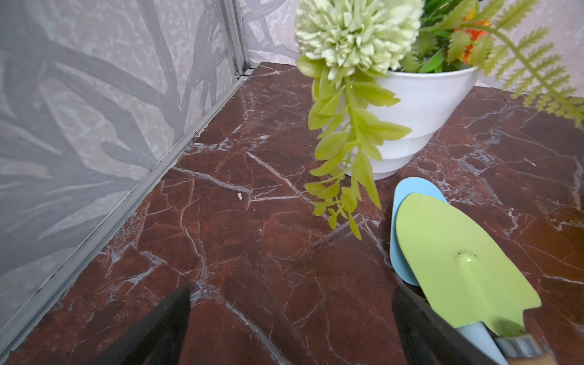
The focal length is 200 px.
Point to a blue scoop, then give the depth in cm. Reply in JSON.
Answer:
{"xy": [414, 186], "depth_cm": 19.2}

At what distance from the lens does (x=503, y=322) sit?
4.88 inches

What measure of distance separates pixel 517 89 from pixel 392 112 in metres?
0.059

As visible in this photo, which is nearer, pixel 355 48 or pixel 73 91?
pixel 355 48

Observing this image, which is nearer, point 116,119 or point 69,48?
point 69,48

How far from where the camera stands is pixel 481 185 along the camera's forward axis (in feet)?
0.701

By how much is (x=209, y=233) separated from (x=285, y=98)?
0.227m

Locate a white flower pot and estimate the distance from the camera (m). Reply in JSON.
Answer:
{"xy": [420, 104], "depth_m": 0.133}

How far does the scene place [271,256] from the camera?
179 millimetres

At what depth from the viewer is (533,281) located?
0.522ft

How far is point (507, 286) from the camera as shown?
136mm

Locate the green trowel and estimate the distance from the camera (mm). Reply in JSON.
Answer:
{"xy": [458, 262], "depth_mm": 145}

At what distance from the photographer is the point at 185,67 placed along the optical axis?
33.4 cm

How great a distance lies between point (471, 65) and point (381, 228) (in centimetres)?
12.7

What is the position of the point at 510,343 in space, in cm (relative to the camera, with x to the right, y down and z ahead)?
(12.5, 8.6, 11.7)

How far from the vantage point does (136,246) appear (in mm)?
189

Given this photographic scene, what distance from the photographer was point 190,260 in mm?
180

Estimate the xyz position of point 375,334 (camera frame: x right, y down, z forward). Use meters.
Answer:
(0.059, 0.100, 0.144)

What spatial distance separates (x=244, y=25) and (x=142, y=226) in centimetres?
39.3

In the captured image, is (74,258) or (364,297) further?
(74,258)
